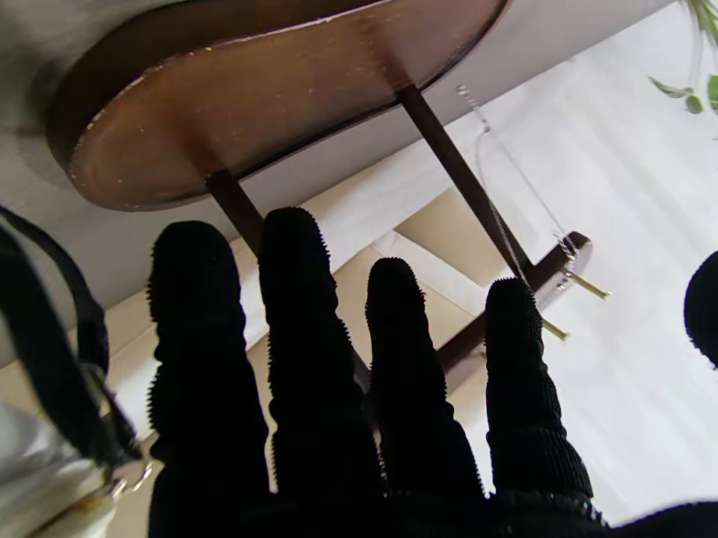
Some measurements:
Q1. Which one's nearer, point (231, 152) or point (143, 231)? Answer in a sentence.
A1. Point (231, 152) is nearer the lens.

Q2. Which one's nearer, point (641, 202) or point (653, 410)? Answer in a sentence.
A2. Point (653, 410) is nearer the lens.

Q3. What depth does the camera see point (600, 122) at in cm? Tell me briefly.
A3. Roughly 58.7 cm.

